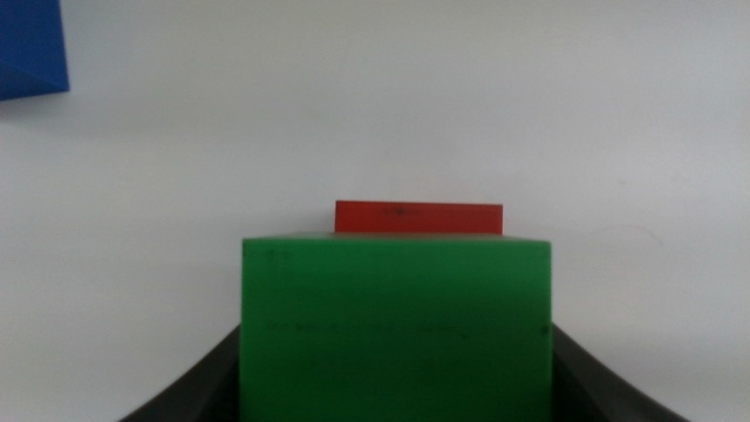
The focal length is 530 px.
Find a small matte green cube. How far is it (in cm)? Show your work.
Location: (397, 322)
Edge pixels: (240, 328), (552, 328)
Size in the image = 552 − 240 = 312 px
Physical size ≈ 5.0 cm
Distance from the camera = focal length × physical size ÷ size in the image = 530 × 5.0 ÷ 312 = 8.5 cm
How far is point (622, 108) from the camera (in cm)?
19.7
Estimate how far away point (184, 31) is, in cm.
20.0
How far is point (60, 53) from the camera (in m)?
0.20
